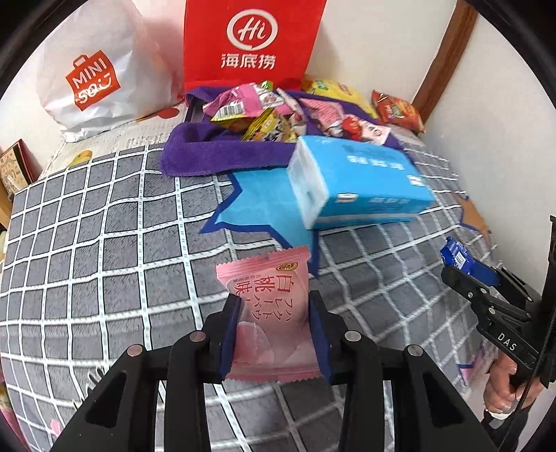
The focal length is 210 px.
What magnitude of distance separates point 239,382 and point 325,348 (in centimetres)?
8.6

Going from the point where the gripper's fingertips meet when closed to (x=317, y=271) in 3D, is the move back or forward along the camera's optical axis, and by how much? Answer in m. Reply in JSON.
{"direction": "forward", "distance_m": 0.056}

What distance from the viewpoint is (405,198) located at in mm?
187

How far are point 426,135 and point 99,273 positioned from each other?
873 mm

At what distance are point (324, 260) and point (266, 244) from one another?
0.181ft

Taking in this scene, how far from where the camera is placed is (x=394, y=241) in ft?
0.73

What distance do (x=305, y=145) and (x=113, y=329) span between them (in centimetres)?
23.9

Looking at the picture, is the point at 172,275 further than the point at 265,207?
No

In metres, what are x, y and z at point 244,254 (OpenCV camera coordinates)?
(-0.026, 0.011, 0.181)

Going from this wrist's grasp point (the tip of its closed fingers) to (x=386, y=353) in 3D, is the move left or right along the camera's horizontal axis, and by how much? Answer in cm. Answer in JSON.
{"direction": "right", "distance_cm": 4.5}

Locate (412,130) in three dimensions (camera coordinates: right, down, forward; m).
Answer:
(0.429, -0.345, 0.495)

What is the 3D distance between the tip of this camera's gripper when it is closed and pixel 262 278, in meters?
0.03

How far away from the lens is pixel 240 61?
272 mm

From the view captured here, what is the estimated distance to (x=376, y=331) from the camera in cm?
15.3

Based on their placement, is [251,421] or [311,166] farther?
[311,166]

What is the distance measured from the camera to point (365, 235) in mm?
219

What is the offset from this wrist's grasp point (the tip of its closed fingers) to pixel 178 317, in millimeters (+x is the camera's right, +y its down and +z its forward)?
(-71, 22, 10)

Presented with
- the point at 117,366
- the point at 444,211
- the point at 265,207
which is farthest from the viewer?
the point at 444,211

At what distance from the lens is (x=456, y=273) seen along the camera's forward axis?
138 millimetres

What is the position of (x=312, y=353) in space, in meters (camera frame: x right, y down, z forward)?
(0.019, 0.054, 0.094)

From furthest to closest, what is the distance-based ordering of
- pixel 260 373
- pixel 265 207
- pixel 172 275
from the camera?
pixel 265 207
pixel 172 275
pixel 260 373

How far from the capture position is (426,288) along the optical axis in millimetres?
188

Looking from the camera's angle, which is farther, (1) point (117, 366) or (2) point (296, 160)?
(2) point (296, 160)

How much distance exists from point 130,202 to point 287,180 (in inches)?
6.91

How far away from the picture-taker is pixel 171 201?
0.20 m

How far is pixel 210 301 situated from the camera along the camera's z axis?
0.15 metres

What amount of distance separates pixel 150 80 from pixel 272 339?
39.9cm
